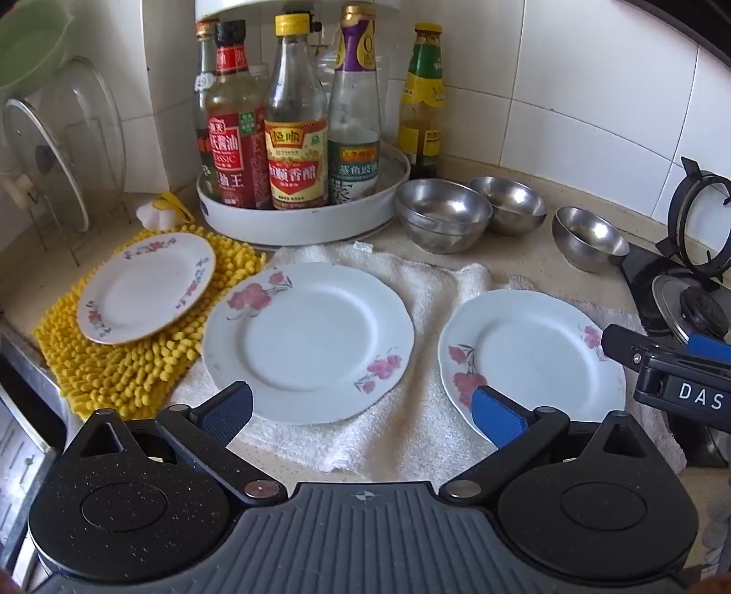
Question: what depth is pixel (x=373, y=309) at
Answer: 29.3 cm

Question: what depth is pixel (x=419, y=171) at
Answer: 47.9 cm

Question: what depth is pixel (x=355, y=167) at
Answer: 33.4 cm

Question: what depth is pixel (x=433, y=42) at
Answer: 34.8 cm

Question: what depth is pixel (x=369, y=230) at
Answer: 39.5 cm

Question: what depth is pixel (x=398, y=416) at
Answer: 22.5 cm

